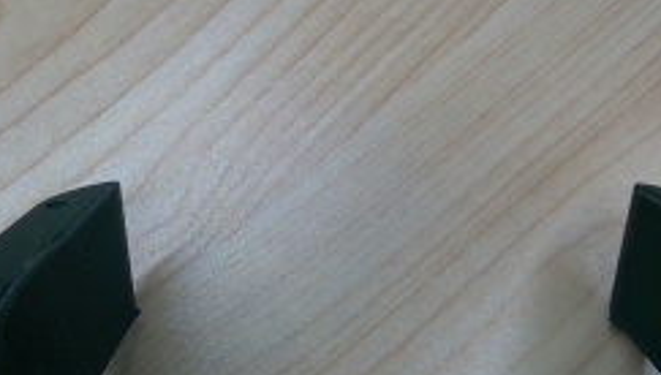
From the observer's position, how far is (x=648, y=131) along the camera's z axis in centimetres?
11.8

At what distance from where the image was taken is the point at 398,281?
0.103 metres

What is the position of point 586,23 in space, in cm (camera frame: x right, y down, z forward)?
(5.6, -3.6, 13.1)

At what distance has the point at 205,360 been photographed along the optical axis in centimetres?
9.7

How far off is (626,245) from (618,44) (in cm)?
6.0

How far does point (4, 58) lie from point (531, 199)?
112 millimetres

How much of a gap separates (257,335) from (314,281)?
14mm

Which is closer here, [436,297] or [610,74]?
[436,297]

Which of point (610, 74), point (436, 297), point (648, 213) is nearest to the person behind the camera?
point (648, 213)

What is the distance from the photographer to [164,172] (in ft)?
0.371

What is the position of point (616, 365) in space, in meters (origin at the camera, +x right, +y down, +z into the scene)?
(0.047, 0.030, 0.097)

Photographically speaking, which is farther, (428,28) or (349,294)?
(428,28)

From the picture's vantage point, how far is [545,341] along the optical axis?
98mm

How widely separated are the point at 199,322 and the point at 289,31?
6.5 cm

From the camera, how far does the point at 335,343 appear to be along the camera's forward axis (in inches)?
3.86

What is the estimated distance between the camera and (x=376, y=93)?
12.2cm

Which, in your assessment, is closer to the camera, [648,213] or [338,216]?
[648,213]

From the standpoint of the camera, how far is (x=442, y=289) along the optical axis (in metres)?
0.102

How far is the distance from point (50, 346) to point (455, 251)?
67mm

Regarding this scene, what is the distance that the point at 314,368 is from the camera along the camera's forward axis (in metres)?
0.096

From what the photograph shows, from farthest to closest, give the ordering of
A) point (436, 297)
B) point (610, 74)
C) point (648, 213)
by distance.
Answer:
point (610, 74) > point (436, 297) > point (648, 213)

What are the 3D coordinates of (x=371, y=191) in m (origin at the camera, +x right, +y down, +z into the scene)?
(0.008, 0.001, 0.111)

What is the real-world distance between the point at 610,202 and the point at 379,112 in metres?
0.047
